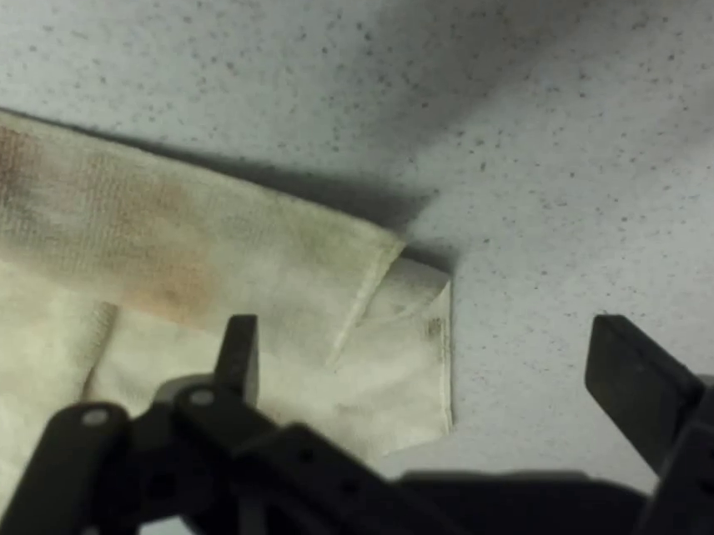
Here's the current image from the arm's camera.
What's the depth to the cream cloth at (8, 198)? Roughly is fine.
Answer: 7 inches
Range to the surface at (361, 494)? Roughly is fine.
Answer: 3 inches
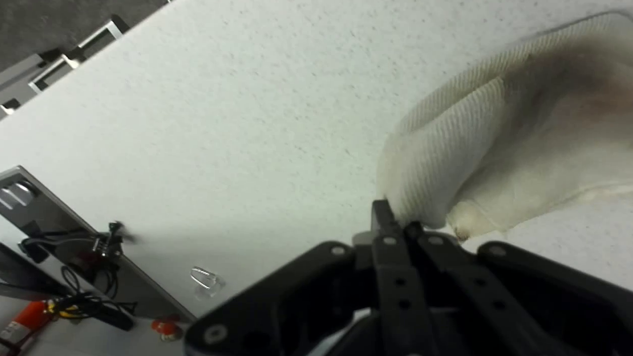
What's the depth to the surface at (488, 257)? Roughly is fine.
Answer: 5 inches
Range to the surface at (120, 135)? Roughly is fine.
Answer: 18 inches
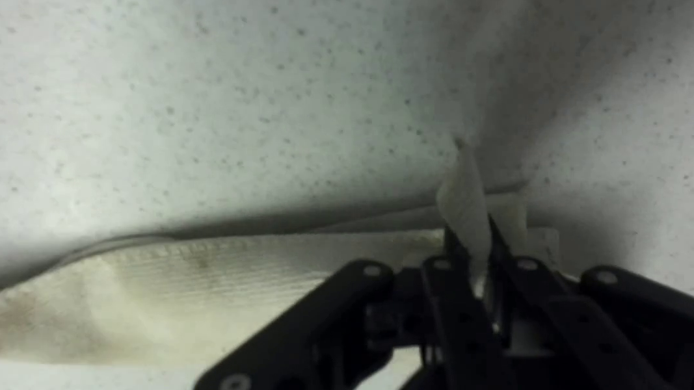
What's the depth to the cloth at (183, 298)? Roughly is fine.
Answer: 8 inches
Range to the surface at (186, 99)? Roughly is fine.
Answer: 6 inches
